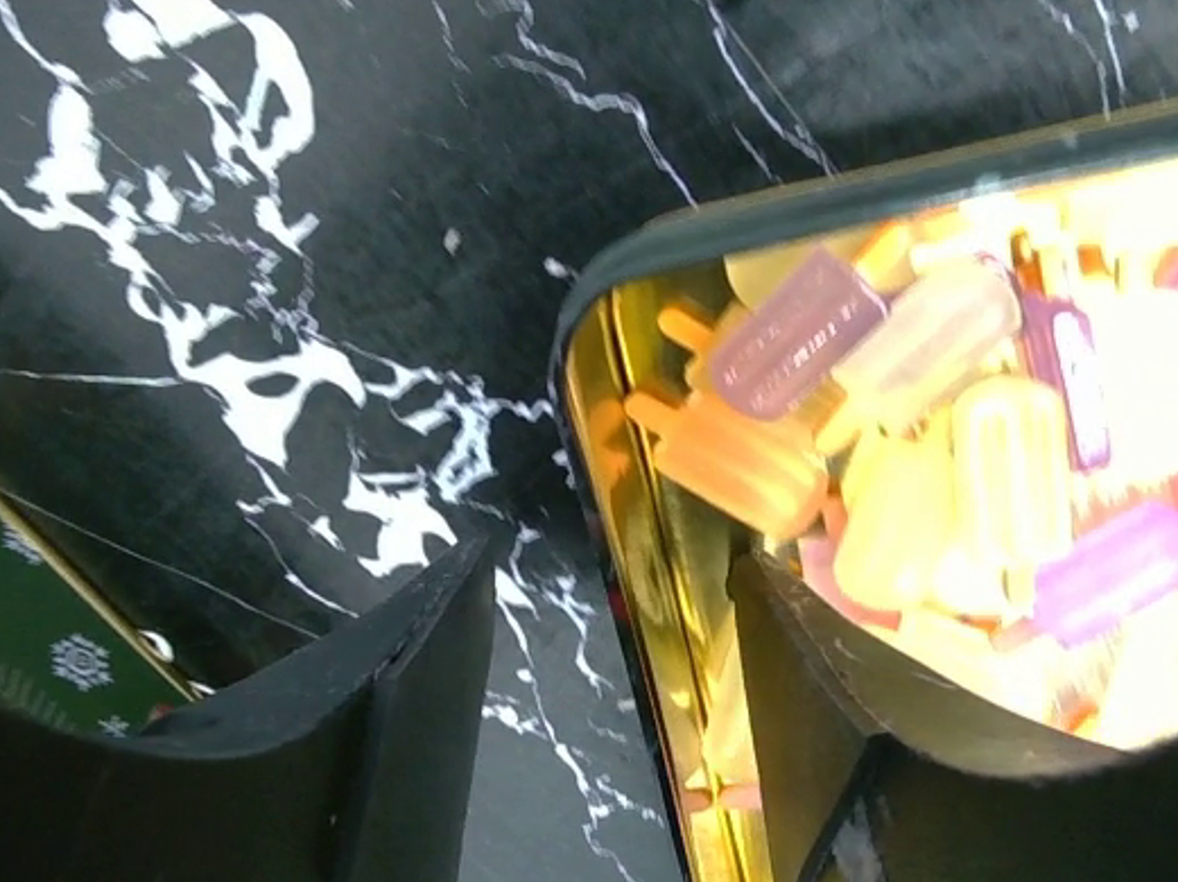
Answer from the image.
| the orange scoop at (x=758, y=471) overall length (meters) | 0.03 |
